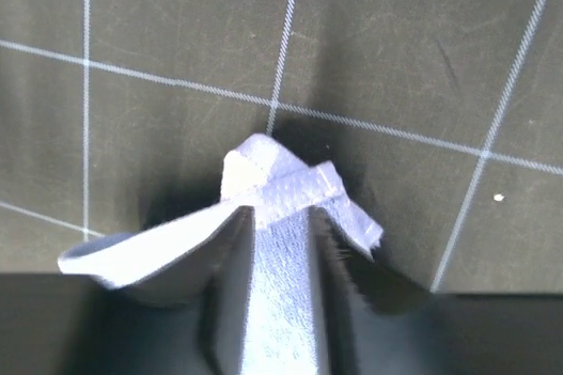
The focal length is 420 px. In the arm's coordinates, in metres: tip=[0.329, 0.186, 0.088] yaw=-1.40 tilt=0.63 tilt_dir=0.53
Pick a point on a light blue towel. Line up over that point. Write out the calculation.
Light blue towel: pixel (283, 370)
Where the gripper would land: (292, 195)
Error right in the picture: about 0.000 m
Error up in the picture: about -0.074 m
Picture right, in the arm's axes = (cos(yaw), sin(yaw)) = (cos(-1.40), sin(-1.40)) = (0.170, -0.985)
Picture up, in the arm's axes = (-sin(yaw), cos(yaw)) = (0.985, 0.170)
Move = error right * picture right + error up * picture up = 0.000 * (0.170, -0.985) + (-0.074) * (0.985, 0.170) = (-0.073, -0.013) m
Target = tip + move = (0.329, 0.186) + (-0.073, -0.013) = (0.256, 0.173) m
Length of the move = sqrt((-0.073)^2 + (-0.013)^2) = 0.074 m
Already lined up (within 0.02 m)? 0.074 >= 0.02, so no
